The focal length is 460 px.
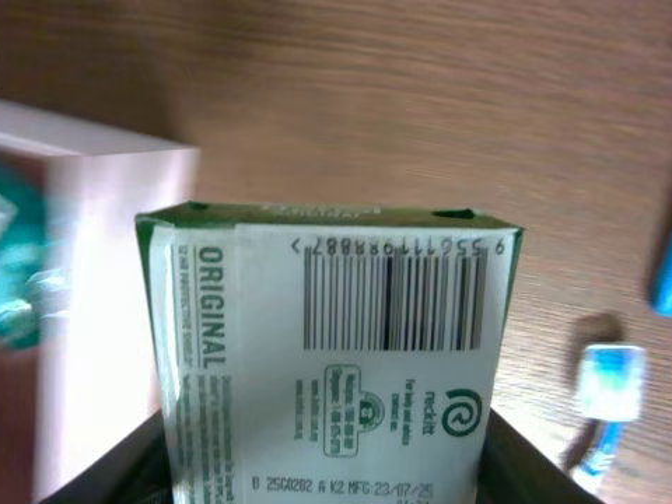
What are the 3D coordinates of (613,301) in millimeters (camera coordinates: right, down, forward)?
(132, 24, 222)

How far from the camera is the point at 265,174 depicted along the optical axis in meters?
0.218

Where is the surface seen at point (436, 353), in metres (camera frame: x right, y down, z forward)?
(0.015, 0.015, 0.067)

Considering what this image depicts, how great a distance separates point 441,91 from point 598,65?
0.216 ft

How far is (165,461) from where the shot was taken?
0.241 feet

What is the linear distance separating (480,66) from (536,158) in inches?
1.90

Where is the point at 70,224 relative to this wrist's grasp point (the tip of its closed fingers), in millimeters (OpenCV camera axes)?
(-77, -43, 41)

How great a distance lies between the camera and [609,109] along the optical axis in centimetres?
20.2

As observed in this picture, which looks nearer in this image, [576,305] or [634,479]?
[576,305]

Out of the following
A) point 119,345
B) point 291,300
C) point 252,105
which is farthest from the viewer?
point 252,105

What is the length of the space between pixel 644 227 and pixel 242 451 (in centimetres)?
21.5

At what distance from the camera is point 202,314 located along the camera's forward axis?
6.5 cm

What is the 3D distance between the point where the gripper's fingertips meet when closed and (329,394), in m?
0.029

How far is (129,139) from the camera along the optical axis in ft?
0.644

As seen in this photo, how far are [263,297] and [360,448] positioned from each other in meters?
0.029

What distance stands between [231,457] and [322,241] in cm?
3.8

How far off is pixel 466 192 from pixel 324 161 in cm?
6.8

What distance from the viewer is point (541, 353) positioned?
0.229 meters

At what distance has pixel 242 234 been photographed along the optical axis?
0.203ft

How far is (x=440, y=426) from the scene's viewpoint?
71 millimetres

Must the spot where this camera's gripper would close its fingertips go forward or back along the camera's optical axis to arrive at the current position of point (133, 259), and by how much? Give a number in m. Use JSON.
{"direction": "forward", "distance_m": 0.088}

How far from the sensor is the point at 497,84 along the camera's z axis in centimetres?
20.2

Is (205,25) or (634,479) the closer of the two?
(205,25)

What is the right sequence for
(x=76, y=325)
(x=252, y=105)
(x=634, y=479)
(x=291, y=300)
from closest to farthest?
(x=291, y=300)
(x=76, y=325)
(x=252, y=105)
(x=634, y=479)

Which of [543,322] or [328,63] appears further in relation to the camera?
[543,322]

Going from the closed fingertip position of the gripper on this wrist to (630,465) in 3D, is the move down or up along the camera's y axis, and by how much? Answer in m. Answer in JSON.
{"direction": "down", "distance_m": 0.076}

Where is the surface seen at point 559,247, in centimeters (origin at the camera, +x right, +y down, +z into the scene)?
(10.4, -0.2, 21.7)
